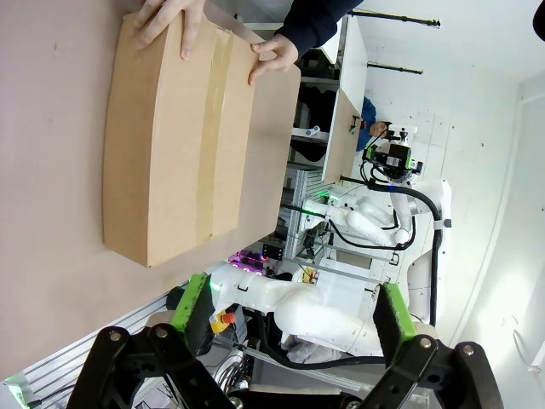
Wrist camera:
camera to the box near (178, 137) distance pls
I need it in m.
0.398
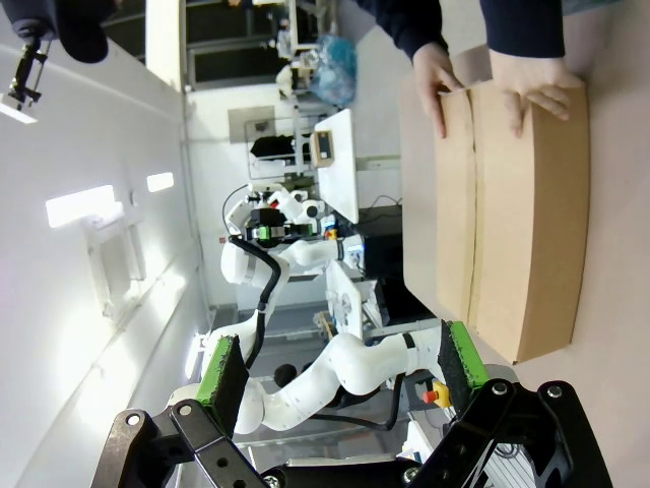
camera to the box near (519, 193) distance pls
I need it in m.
0.382
